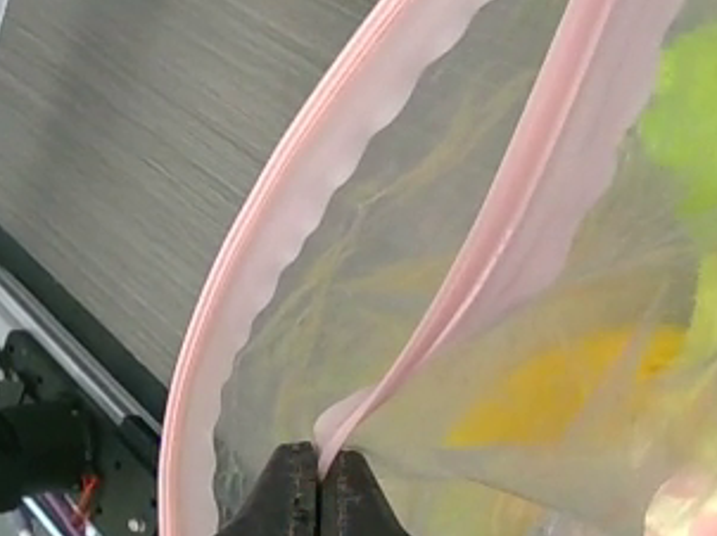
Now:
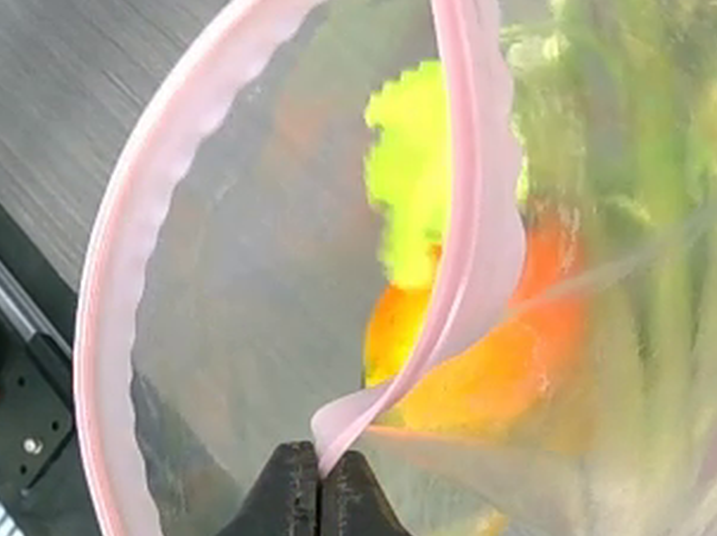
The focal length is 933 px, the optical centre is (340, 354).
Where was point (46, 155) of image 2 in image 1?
[107, 247]
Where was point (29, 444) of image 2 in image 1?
[133, 524]
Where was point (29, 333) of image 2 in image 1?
[119, 417]
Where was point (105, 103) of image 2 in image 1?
[148, 188]
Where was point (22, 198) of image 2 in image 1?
[93, 291]
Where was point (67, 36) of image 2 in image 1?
[107, 132]
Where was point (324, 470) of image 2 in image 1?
on the gripper
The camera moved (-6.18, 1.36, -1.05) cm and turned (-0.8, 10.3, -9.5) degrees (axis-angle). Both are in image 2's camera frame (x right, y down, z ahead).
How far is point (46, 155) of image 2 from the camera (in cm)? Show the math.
In image 1: (107, 247)
Lens distortion: small
Without the rotation = (107, 247) rotated by (0.8, -10.3, 9.5) degrees = (-58, 173)
Shift in x = -58 - 46 = -104 px
Pixels from centre = -58 - 340 = -398 px
Depth = (focal length · move right - pixels from centre · move ahead) / shift = (933 · (-6.18) - (-398) · (-1.05)) / (-104) = (-5765.94 - 417.9) / (-104) = -6183.84 / (-104) = 59.5 cm
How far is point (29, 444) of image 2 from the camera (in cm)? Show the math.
In image 1: (133, 524)
Lens distortion: small
Without the rotation = (133, 524) rotated by (0.8, -10.3, 9.5) degrees = (-77, 468)
Shift in x = -77 - 29 = -106 px
Pixels from centre = -77 - 340 = -417 px
Depth = (focal length · move right - pixels from centre · move ahead) / shift = (933 · (-6.18) - (-417) · (-1.05)) / (-106) = (-5765.94 - 437.85) / (-106) = -6203.79 / (-106) = 58.5 cm
